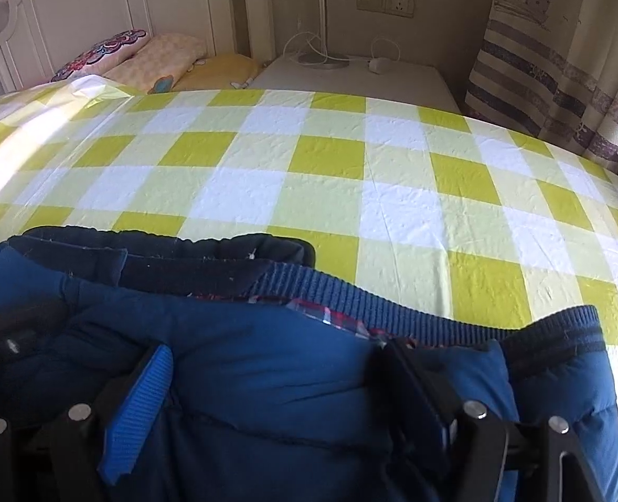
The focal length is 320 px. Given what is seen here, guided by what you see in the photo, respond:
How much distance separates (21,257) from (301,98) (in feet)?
0.98

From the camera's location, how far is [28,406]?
3.33 inches

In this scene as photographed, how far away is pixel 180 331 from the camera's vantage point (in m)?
0.11

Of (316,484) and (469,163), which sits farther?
(469,163)

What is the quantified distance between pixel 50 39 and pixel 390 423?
1.68 metres

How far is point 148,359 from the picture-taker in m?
0.09

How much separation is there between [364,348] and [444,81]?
941 mm

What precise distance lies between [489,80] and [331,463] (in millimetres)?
807

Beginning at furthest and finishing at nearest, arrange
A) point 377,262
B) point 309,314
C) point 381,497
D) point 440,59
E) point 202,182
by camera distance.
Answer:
point 440,59 > point 202,182 > point 377,262 > point 309,314 > point 381,497

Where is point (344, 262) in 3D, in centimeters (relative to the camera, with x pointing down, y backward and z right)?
(0.6, -18.3, 2.0)

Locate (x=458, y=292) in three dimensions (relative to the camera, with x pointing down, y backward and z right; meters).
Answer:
(0.023, -0.170, 0.086)

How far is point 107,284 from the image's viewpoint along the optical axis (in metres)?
0.14

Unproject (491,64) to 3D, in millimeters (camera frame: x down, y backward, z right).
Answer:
(-431, -572, 433)

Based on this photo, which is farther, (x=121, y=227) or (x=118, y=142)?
(x=118, y=142)

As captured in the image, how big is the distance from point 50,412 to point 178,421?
5.9 centimetres

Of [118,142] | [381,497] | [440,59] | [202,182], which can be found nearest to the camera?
[381,497]

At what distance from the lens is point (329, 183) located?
22.8cm

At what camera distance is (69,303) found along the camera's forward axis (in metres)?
0.12

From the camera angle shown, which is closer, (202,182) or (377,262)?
(377,262)

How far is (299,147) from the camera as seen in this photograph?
25.9cm

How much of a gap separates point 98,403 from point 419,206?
0.693 feet

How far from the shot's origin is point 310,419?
9.6 centimetres

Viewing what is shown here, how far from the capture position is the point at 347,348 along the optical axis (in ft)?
0.36
